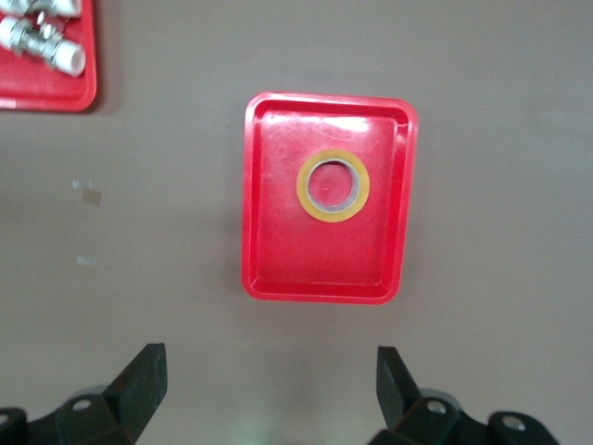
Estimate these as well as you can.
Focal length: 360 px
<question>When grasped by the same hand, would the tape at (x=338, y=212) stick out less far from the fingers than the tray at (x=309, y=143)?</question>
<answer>yes</answer>
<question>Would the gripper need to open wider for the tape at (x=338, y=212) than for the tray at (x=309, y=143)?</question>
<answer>no</answer>
